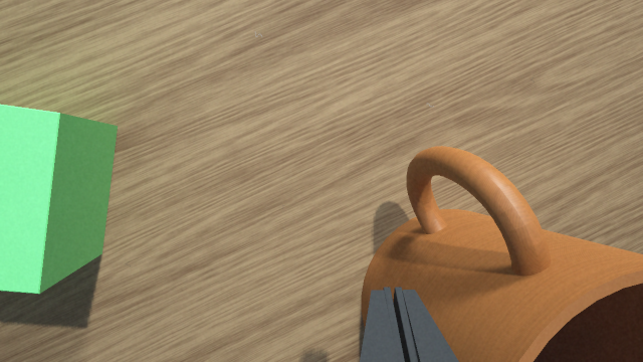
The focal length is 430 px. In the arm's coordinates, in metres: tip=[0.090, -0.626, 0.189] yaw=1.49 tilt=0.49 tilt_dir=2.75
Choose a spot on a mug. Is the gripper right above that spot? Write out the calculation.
Mug: at (502, 294)
Going straight down, the gripper lands at: (326, 237)
Offset right in the picture ≈ 0.032 m
Offset up in the picture ≈ 0.001 m
Picture right, in the arm's axes = (cos(yaw), sin(yaw)) = (cos(1.49), sin(1.49)) = (0.081, 0.997)
Picture up, in the arm's axes = (-sin(yaw), cos(yaw)) = (-0.997, 0.081)
Move = offset right × picture right + offset up × picture up = 0.032 × (0.081, 0.997) + 0.001 × (-0.997, 0.081) = (0.002, 0.032) m
Target = tip + move = (0.090, -0.626) + (0.002, 0.032) = (0.092, -0.594) m
Length of the move = √(0.002² + 0.032²) = 0.032 m
Lined up (within 0.02 m)? 0.032 ≥ 0.02, so no
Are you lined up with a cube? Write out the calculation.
Cube: at (51, 195)
Going straight down, the gripper lands at: (326, 237)
Offset right in the picture ≈ -0.094 m
Offset up in the picture ≈ 0.026 m
Picture right, in the arm's axes = (cos(yaw), sin(yaw)) = (cos(1.49), sin(1.49)) = (0.081, 0.997)
Picture up, in the arm's axes = (-sin(yaw), cos(yaw)) = (-0.997, 0.081)
Move = offset right × picture right + offset up × picture up = -0.094 × (0.081, 0.997) + 0.026 × (-0.997, 0.081) = (-0.034, -0.092) m
Target = tip + move = (0.090, -0.626) + (-0.034, -0.092) = (0.056, -0.718) m
Length of the move = √((-0.034)² + (-0.092)²) = 0.098 m
Lined up (within 0.02 m)? 0.098 ≥ 0.02, so no
